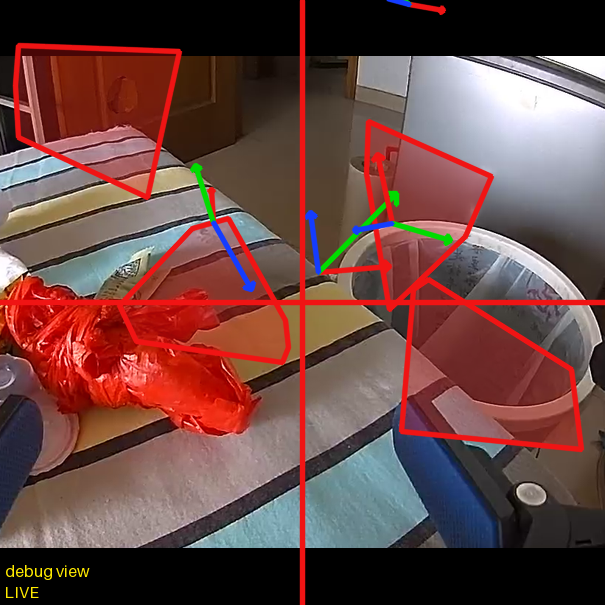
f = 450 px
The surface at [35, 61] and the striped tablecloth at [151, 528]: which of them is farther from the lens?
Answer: The surface at [35, 61].
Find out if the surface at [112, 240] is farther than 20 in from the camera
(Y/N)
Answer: N.
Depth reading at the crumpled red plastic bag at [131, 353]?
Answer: 6.4 in.
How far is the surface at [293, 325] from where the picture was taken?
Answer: 9.8 in.
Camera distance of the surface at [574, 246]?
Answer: 28.1 in.
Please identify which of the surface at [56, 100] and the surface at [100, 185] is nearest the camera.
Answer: The surface at [100, 185].
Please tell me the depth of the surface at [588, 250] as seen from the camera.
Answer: 27.7 in.
